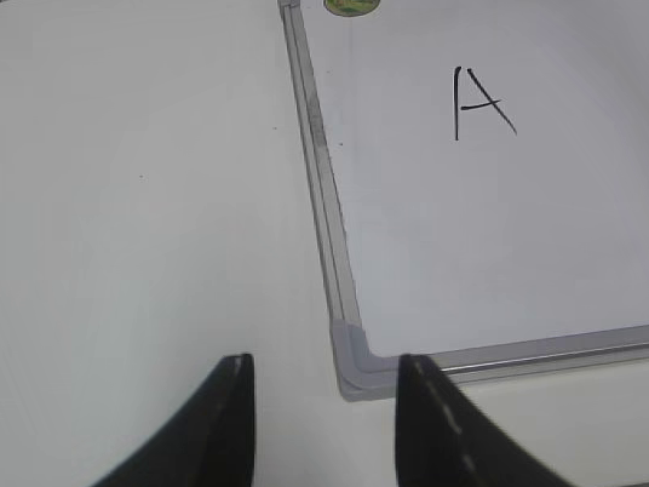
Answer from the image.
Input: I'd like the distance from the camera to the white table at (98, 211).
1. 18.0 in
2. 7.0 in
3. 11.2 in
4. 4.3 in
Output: 1
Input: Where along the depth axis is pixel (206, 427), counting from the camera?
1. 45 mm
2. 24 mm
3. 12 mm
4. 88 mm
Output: 4
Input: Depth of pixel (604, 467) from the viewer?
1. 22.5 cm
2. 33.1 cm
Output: 2
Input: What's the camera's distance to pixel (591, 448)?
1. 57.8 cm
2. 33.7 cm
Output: 2
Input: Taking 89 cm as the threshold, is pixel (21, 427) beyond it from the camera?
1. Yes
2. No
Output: 2
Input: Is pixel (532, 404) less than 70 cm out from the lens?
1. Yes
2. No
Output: 1
